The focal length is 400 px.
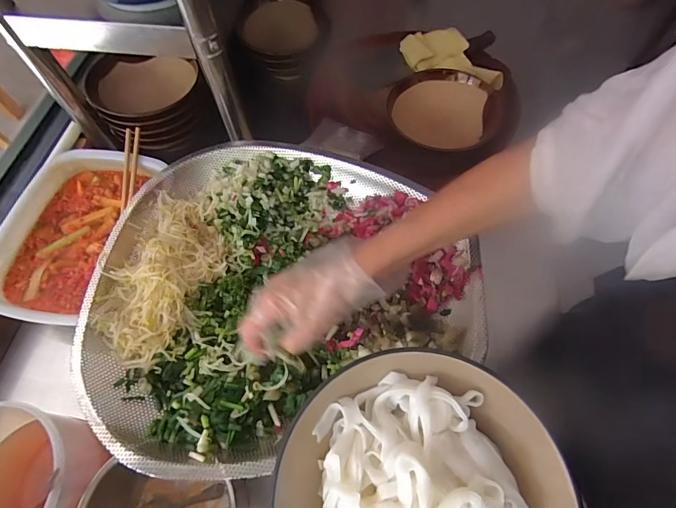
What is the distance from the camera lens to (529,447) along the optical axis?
297 millimetres

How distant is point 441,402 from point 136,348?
339 mm

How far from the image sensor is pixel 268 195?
521 millimetres

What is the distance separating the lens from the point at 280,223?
52.5 cm

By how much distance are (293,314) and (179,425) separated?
16.5 centimetres

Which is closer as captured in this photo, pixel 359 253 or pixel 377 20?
pixel 359 253

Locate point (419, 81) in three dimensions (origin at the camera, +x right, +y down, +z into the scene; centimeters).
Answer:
(14.5, -30.7, 70.9)

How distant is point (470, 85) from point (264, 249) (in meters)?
0.48

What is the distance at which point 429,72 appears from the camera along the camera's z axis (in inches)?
27.84

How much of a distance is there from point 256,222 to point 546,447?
1.263ft

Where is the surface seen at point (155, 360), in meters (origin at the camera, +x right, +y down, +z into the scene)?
(-0.205, 0.119, 0.446)

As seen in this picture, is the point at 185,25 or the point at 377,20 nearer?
the point at 185,25

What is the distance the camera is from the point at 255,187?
52.9 centimetres

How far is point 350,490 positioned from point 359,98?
693 mm

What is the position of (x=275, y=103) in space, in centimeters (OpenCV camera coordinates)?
(-14.4, -34.5, 91.0)

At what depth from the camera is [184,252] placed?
48.8 cm

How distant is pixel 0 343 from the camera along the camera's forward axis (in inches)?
22.99

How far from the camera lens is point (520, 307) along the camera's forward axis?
0.69 m

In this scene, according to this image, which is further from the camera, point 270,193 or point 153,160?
point 153,160

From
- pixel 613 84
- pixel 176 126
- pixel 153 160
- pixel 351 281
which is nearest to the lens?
pixel 613 84

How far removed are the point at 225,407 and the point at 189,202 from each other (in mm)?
288

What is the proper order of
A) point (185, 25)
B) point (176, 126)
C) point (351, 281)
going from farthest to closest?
point (176, 126)
point (185, 25)
point (351, 281)

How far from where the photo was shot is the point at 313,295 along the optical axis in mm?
373
